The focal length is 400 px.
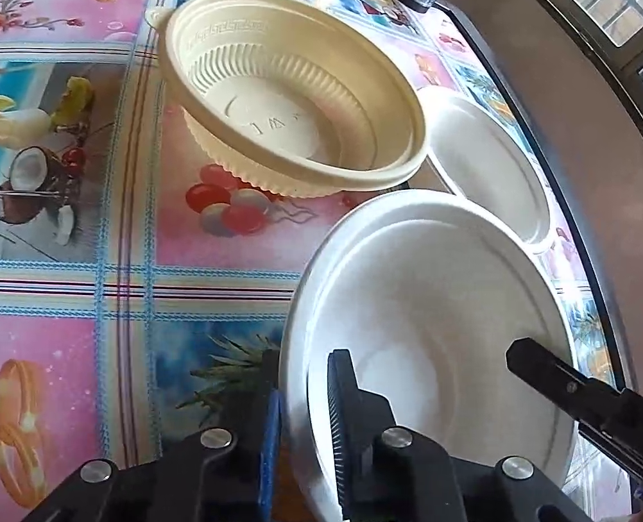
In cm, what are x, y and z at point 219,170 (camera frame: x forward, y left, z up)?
(18.3, 4.9, 4.4)

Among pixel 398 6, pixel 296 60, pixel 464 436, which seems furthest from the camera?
pixel 398 6

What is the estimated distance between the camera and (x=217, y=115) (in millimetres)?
132

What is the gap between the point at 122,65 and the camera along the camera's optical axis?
0.605 feet

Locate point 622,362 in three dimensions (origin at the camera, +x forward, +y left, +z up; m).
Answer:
(0.305, -0.306, -0.102)

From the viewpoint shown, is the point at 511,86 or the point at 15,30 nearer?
the point at 15,30

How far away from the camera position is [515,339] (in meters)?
0.18

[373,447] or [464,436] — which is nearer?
[373,447]

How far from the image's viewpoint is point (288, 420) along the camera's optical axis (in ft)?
0.33

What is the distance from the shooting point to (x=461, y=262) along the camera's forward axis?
17.3 centimetres

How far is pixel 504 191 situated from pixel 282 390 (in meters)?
0.24

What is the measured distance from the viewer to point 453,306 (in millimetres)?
181

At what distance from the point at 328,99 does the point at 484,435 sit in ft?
0.70

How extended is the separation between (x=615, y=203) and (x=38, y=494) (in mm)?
1206

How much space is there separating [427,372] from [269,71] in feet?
0.64

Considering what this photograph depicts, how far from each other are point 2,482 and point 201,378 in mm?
91

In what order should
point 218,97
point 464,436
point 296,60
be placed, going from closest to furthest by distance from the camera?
point 464,436
point 218,97
point 296,60

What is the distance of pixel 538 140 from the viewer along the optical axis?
0.41m

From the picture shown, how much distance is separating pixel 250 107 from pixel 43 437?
7.55 inches

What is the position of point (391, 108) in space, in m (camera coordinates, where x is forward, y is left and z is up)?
(0.219, -0.042, 0.089)

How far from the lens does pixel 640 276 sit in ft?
2.64

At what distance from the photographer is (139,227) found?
0.15m

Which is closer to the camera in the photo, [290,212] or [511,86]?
[290,212]
